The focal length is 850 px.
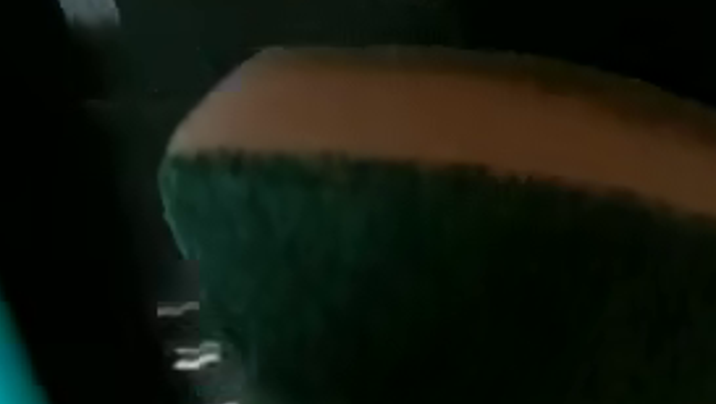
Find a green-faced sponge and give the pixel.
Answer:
(504, 255)

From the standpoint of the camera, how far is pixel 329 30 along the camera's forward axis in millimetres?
146

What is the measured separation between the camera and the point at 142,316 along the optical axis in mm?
183

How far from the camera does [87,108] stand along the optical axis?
16.4cm

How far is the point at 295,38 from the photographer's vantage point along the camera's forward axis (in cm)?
14.8

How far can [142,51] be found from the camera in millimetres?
156

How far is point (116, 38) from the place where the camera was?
15.6 cm

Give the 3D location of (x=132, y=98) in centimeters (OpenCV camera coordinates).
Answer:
(-4.1, -1.9, 16.0)

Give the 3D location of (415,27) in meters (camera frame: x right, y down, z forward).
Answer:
(0.010, -0.029, 0.141)

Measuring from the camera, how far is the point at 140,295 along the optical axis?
0.180m

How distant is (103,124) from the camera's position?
0.539 feet
